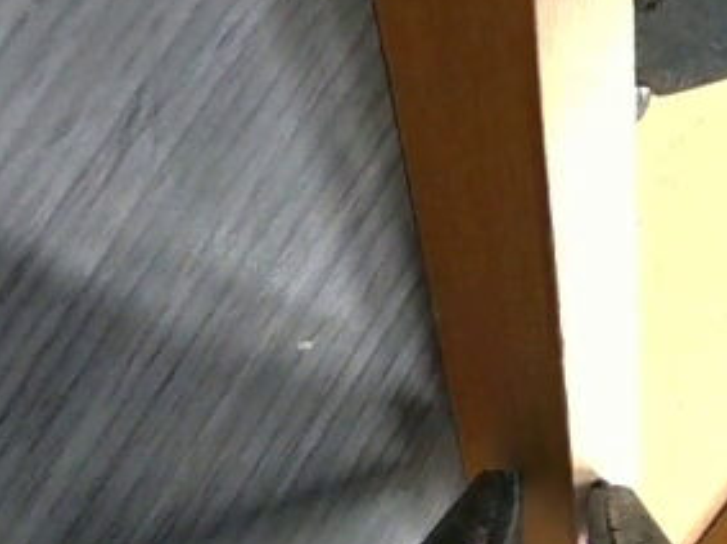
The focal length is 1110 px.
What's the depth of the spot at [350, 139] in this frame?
approx. 0.113 metres

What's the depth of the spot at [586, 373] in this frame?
approx. 0.126 metres

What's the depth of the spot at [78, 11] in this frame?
approx. 0.087 metres

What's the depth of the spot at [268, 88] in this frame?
approx. 0.103 metres

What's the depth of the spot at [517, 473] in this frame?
approx. 0.142 metres

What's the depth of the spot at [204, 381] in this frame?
approx. 0.111 metres

